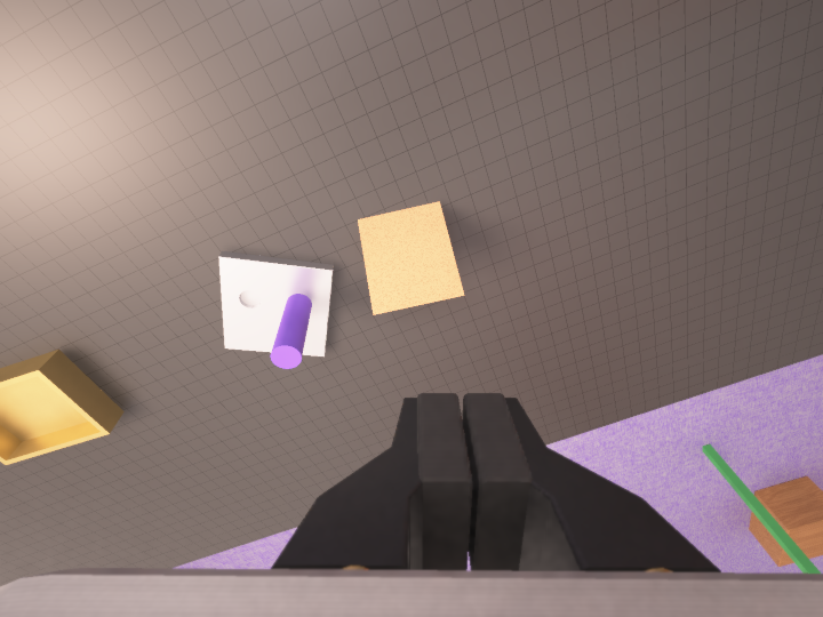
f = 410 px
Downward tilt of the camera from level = 56°
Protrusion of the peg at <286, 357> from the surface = 60 mm
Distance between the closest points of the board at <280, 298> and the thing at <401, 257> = 25 mm
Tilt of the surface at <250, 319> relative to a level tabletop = 0°
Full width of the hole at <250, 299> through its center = 15 mm
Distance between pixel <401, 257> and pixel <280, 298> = 97 mm
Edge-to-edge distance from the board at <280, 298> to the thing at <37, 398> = 118 mm
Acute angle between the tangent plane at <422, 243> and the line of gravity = 34°
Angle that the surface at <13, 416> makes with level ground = 0°
